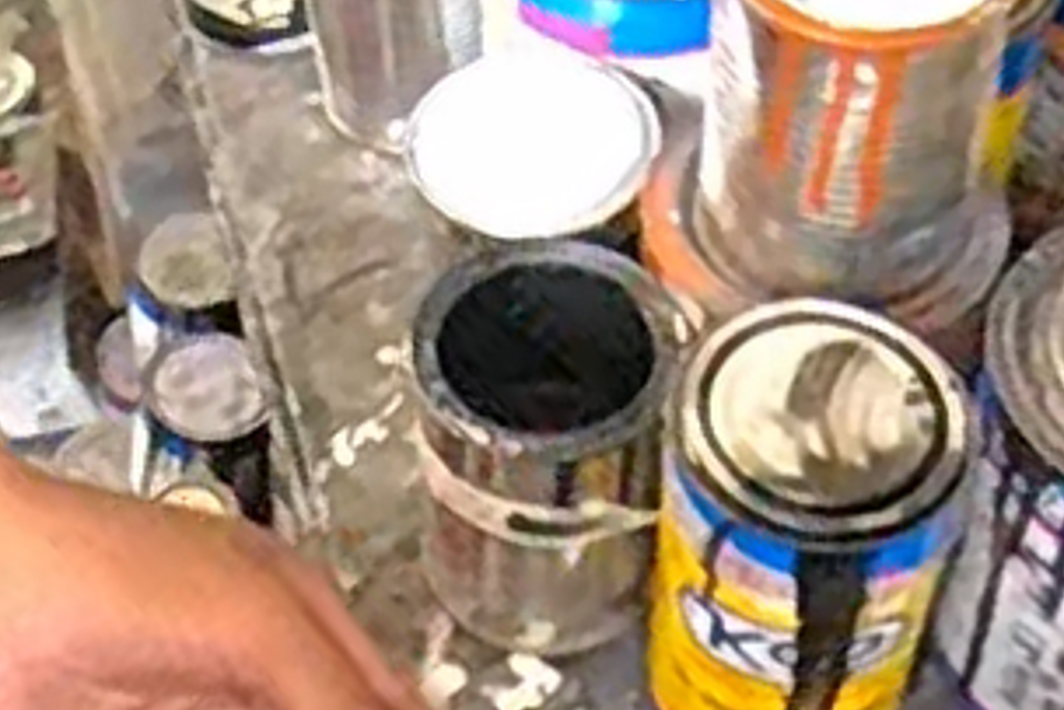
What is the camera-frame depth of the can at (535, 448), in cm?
57.1
